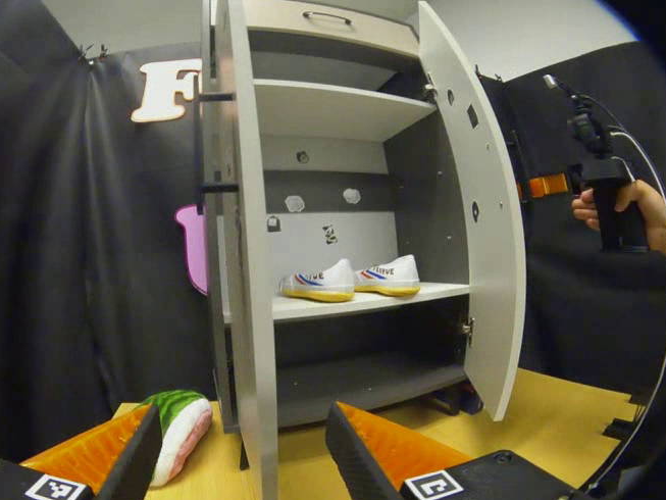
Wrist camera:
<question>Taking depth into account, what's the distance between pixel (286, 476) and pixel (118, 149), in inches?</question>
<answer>Approximately 42.5 in.</answer>
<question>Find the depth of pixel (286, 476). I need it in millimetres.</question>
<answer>Its depth is about 428 mm.</answer>
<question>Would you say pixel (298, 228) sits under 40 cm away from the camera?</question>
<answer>no</answer>
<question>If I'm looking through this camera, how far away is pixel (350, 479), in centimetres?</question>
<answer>The depth is 9.9 cm.</answer>
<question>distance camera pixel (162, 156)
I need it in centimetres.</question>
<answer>The depth is 87.5 cm.</answer>
